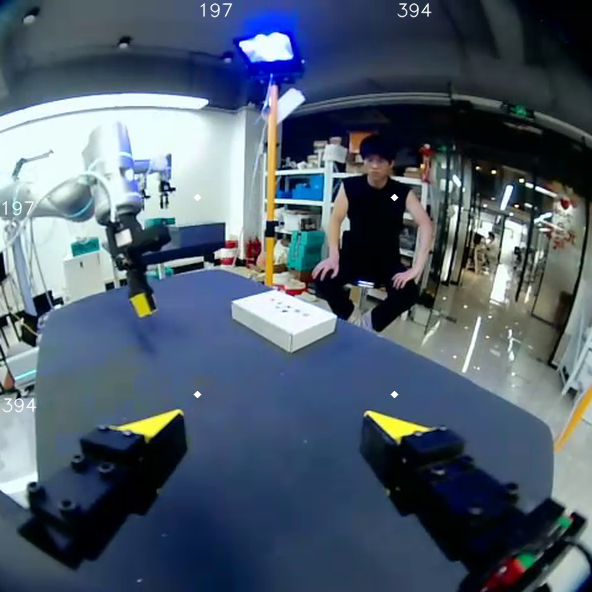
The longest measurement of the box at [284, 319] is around 22.4 cm.
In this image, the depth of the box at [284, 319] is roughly 53.6 cm.
